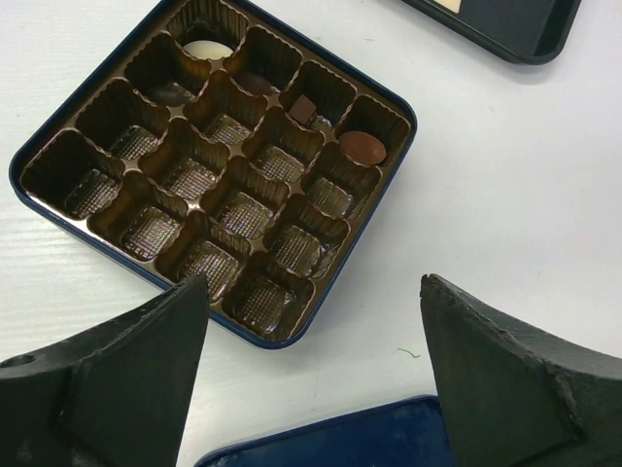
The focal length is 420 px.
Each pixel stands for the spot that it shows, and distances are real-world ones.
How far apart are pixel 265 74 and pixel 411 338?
0.715 feet

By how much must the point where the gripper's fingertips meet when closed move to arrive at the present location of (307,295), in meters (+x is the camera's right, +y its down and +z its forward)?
(-0.003, 0.020, 0.103)

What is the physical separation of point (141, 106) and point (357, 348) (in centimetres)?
21.4

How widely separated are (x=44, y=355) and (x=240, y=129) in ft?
0.81

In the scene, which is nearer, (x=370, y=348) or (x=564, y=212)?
(x=370, y=348)

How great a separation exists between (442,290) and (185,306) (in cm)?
7.5

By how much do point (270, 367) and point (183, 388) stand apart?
6.37 inches

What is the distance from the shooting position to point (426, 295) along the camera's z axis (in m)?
0.14

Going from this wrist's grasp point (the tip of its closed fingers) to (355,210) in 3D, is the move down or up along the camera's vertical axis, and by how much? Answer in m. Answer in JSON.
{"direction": "up", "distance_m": 0.033}

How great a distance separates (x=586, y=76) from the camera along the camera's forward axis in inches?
15.49

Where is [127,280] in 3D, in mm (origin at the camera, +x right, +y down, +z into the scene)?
(-119, 31, 274)

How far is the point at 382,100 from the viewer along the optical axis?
0.28 m

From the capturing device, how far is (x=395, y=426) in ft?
0.90

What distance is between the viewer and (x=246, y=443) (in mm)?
259

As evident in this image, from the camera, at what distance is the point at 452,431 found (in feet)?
0.37

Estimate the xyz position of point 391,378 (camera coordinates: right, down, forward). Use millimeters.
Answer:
(55, 100, 288)

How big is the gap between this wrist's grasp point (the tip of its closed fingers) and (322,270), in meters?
0.11

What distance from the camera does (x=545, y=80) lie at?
1.256 feet

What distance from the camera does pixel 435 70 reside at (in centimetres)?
36.3

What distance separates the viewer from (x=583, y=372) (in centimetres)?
6.3

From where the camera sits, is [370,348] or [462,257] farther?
[462,257]

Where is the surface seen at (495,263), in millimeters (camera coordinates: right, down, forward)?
(144, 23, 325)

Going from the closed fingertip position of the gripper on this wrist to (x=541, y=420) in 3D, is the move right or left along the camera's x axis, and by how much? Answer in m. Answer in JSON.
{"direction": "right", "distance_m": 0.037}

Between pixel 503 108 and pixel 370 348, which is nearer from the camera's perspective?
pixel 370 348

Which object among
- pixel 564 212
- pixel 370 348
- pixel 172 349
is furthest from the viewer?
pixel 564 212

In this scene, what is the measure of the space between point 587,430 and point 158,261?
220mm

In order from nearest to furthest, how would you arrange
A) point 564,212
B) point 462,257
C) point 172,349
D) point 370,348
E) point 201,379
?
point 172,349 < point 201,379 < point 370,348 < point 462,257 < point 564,212
